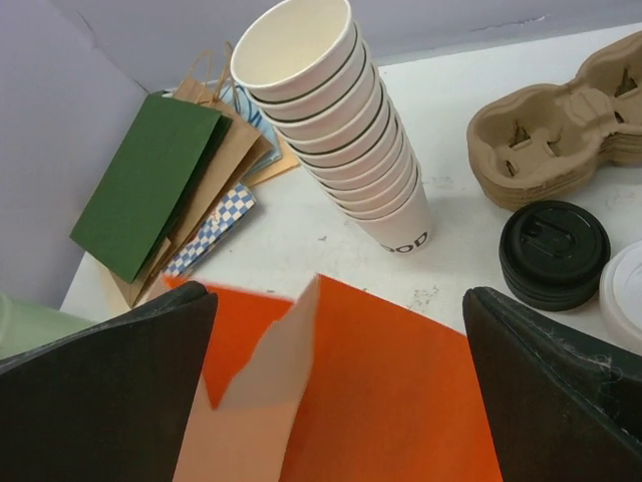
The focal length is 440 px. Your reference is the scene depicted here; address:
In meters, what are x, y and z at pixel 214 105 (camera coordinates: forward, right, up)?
(0.668, -0.161, 0.204)

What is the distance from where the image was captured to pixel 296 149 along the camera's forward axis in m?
0.329

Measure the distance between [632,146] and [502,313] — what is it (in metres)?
0.351

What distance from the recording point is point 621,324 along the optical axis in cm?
32.2

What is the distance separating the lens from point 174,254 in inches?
24.28

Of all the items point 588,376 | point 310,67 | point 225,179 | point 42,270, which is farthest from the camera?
point 42,270

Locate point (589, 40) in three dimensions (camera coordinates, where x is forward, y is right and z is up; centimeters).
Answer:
(50.0, 32.3, 24.1)

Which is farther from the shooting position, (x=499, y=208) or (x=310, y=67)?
(x=499, y=208)

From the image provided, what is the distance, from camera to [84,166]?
2.597 feet

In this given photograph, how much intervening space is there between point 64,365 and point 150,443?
0.037m

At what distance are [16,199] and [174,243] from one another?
0.952 feet

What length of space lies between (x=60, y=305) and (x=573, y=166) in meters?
0.785

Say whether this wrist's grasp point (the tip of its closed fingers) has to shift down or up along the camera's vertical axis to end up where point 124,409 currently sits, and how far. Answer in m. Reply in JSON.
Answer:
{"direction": "down", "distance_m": 0.018}

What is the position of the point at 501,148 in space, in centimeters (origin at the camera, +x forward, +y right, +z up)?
(43.2, 18.4, 9.4)

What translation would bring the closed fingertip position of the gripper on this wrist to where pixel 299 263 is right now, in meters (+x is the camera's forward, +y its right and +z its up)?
(0.397, -0.032, -0.010)

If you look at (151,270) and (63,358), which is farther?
(151,270)

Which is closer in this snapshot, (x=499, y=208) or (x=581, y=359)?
(x=581, y=359)

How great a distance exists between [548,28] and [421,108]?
0.617 ft

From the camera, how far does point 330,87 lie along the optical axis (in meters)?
0.272

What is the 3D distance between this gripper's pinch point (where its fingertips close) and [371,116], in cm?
19.0

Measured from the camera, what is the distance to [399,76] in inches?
24.01

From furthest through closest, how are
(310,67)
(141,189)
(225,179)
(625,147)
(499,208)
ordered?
1. (141,189)
2. (225,179)
3. (499,208)
4. (625,147)
5. (310,67)

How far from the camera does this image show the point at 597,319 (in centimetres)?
37.4

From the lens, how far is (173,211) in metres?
0.605

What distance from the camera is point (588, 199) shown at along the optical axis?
422 millimetres

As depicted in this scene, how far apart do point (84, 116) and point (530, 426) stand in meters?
0.873

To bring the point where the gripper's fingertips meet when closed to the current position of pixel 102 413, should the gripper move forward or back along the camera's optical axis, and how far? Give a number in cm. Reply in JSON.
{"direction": "back", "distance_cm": 6.3}
